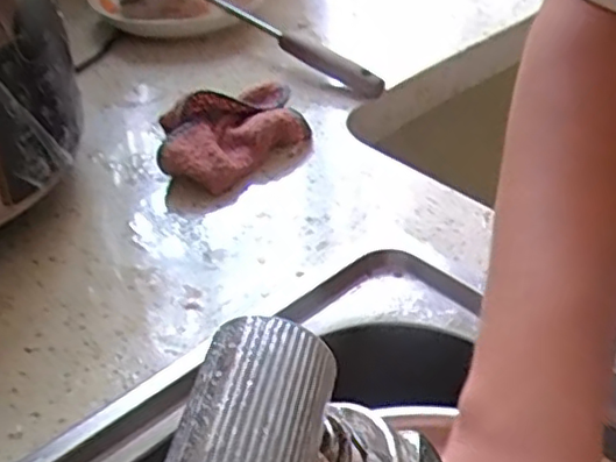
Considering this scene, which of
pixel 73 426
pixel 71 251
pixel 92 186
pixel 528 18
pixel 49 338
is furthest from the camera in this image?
pixel 528 18

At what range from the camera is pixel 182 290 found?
0.473 meters

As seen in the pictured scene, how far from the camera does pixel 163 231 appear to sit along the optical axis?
0.523m

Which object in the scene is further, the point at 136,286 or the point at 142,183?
the point at 142,183

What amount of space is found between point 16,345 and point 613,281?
33.1 centimetres

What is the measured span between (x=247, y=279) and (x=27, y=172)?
162mm

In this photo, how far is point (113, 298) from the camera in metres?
0.472

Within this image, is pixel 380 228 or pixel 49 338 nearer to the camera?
pixel 49 338

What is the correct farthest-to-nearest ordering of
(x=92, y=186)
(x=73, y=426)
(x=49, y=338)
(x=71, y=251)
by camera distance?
1. (x=92, y=186)
2. (x=71, y=251)
3. (x=49, y=338)
4. (x=73, y=426)

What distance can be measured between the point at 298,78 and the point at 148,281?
0.964 ft

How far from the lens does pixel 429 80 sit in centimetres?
71.2

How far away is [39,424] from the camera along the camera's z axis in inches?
15.51

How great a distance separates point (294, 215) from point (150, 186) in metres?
0.125

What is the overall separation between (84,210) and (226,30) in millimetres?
313

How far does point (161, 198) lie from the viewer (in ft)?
1.858

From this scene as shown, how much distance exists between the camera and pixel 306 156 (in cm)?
60.0

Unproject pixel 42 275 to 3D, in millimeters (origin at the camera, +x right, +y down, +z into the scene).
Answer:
(-177, 29, 488)

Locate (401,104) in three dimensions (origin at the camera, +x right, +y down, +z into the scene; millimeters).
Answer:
(87, -119, 694)

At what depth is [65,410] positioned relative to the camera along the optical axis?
400mm

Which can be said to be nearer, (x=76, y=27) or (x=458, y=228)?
(x=458, y=228)

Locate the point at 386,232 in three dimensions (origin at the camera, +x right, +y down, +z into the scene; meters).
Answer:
(0.055, 0.001, 0.521)

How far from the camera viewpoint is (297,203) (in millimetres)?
544

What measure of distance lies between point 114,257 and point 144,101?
22.4cm
